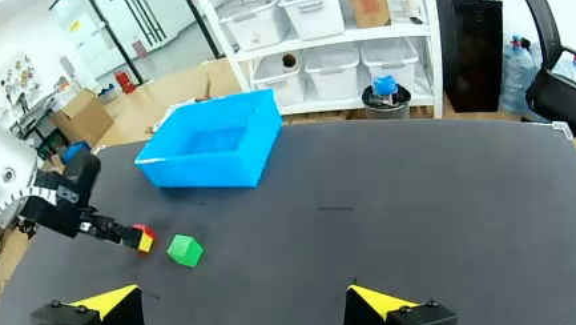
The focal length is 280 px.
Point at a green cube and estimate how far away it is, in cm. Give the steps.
Position in the image: (184, 248)
Edges: (170, 243), (200, 257)
Size in pixels = sqrt((200 - 170)**2 + (257 - 243)**2) = 33 px
Real size ~ 4.4 cm
Depth = focal length * real size / size in pixels = 280 * 4.4 / 33 = 37.3 cm
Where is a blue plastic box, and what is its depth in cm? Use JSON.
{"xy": [213, 144], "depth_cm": 54.0}
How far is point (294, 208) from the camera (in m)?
0.36
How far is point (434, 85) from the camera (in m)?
1.19
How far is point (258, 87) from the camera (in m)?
1.61
